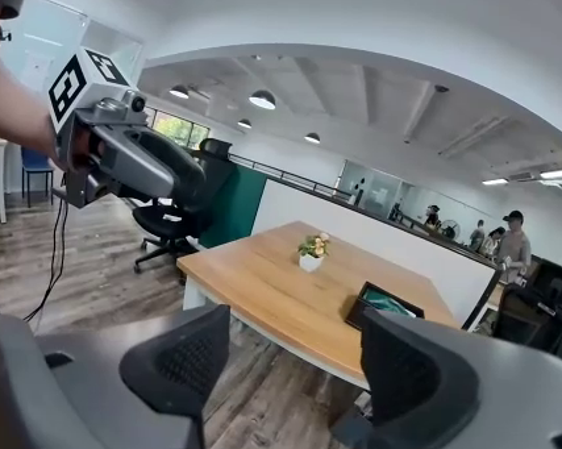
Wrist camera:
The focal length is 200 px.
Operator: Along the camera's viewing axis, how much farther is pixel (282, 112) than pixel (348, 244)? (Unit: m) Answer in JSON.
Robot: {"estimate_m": 5.21}
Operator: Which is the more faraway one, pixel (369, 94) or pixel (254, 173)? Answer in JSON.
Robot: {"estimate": "pixel (369, 94)"}
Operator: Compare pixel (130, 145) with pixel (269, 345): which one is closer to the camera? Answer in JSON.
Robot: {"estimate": "pixel (130, 145)"}
